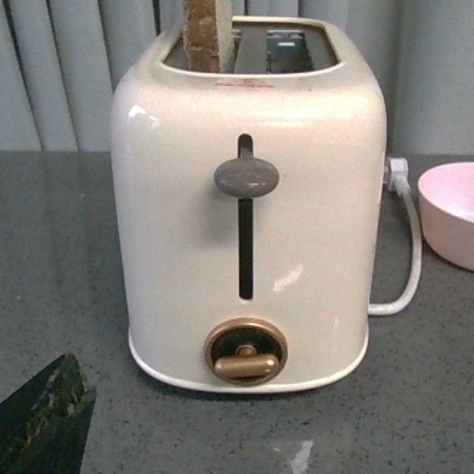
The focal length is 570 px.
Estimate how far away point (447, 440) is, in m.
0.279
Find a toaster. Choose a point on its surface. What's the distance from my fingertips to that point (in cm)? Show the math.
Where the fingertips would meet: pixel (319, 345), depth ≈ 10.2 cm
Toaster: pixel (248, 169), depth ≈ 21.2 cm
Forward = object depth − fingertip depth = 21.2 − 10.2 = 11.0 cm
Right of the fingertips ≈ -1.5 cm
Down from the fingertips ≈ -4.5 cm
Distance = √(forward² + right² + down²) = √(11.0² + (-1.5)² + (-4.5)²) = 12.0 cm
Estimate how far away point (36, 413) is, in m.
0.080
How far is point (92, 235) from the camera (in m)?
0.457
